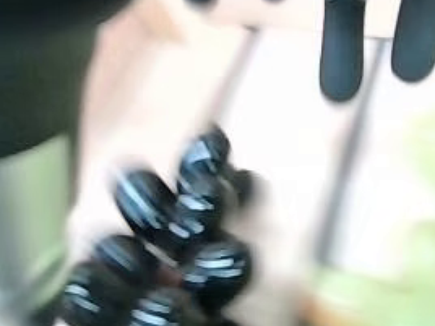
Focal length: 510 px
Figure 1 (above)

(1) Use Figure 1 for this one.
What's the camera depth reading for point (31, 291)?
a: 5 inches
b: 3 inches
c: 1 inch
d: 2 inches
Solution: b
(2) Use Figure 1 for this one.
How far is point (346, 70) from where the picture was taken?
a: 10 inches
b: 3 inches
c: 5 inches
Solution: c
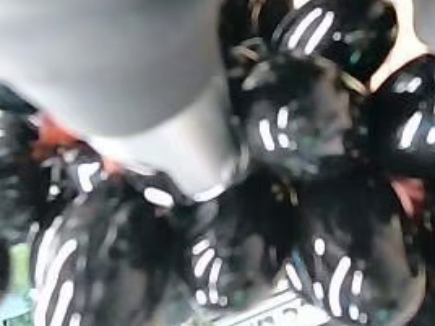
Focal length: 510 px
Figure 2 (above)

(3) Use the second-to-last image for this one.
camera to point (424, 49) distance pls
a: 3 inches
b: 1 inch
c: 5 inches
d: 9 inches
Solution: c
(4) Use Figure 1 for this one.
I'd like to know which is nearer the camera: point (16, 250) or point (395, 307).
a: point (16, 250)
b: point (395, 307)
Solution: a
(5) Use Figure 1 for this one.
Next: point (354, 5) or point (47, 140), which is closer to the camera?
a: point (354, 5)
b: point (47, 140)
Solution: b
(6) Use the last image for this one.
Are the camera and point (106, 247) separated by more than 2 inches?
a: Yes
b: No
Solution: a
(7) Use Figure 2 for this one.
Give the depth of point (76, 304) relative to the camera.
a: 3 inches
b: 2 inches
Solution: a
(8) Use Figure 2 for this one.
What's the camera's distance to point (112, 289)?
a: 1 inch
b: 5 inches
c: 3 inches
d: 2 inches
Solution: c
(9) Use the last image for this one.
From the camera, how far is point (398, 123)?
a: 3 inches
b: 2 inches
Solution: a
